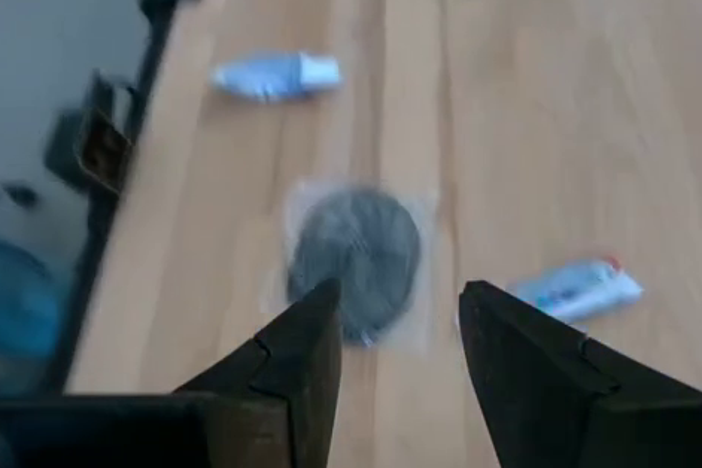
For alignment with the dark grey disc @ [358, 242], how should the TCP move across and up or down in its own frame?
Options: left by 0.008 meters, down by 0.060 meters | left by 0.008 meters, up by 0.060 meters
left by 0.008 meters, down by 0.060 meters
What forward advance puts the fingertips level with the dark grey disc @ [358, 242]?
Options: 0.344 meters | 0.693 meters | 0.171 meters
0.171 meters
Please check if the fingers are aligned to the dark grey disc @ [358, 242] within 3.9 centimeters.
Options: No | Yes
No
